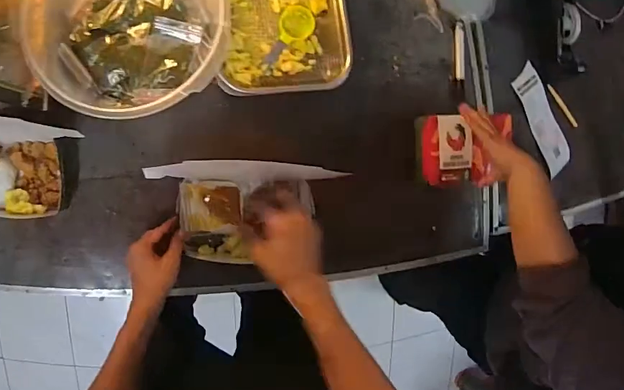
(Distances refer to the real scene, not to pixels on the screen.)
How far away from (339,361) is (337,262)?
271mm

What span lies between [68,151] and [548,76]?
935mm

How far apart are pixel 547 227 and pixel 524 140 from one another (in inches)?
13.77

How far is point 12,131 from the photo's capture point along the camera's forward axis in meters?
0.597

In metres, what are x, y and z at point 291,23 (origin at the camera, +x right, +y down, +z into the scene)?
(-0.027, -0.273, 0.673)

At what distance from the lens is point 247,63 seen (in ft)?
2.165

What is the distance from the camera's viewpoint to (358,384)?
477 mm

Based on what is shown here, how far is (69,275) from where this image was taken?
25.55 inches

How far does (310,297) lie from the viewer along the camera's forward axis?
52.4 cm

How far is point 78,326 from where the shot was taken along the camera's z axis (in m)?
1.358

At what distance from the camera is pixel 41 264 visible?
2.058 feet

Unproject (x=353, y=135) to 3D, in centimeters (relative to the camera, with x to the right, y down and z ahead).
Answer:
(7.0, -9.6, 72.7)

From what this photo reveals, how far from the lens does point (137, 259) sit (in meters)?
0.565

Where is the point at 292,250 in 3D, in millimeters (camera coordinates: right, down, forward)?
(-22, 67, 539)

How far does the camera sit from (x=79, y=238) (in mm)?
639
